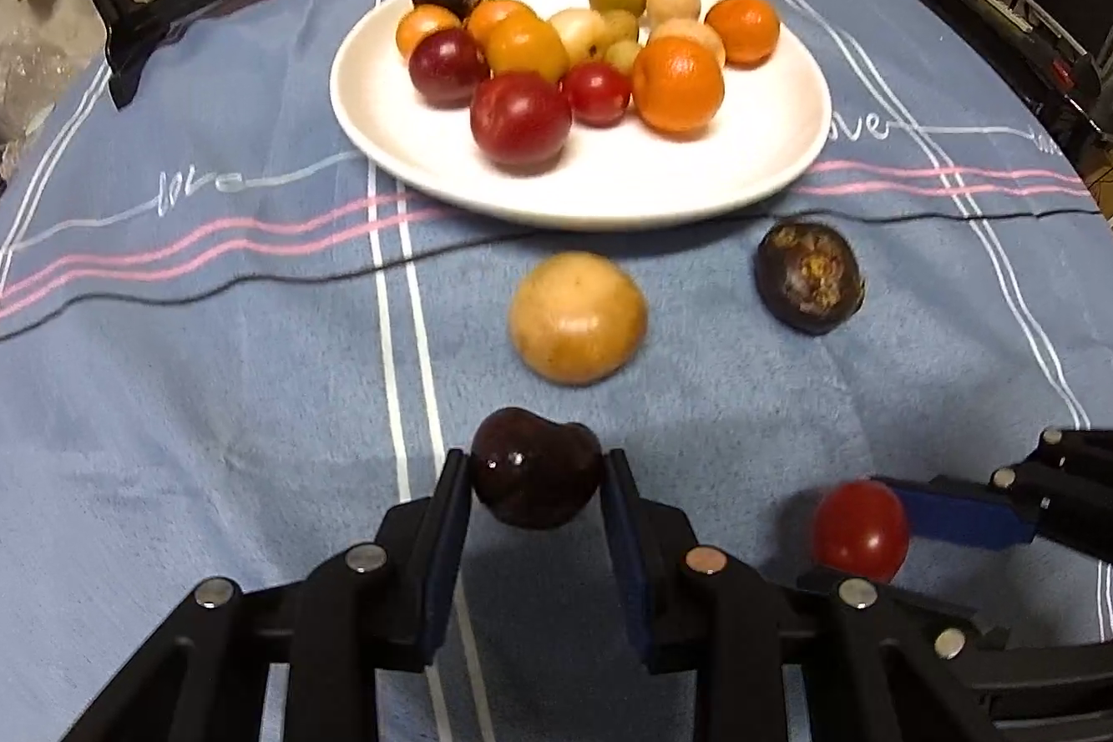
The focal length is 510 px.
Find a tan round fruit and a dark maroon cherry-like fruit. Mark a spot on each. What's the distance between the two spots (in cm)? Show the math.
Tan round fruit: pixel (578, 318), depth ~ 15.9 cm
Dark maroon cherry-like fruit: pixel (536, 477), depth ~ 10.9 cm
Difference across the image ~ 3.8 cm
Depth difference = 15.9 - 10.9 = 5.0 cm
Distance = sqrt(difference across the image**2 + depth difference**2) = sqrt(3.8**2 + 5.0**2) = 6.3 cm
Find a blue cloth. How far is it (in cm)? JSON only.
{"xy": [200, 387], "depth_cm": 17.4}
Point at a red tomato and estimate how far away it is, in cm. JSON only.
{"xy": [860, 529], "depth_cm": 10.3}
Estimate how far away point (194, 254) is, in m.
0.204
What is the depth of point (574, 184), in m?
0.210
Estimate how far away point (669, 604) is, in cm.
7.1
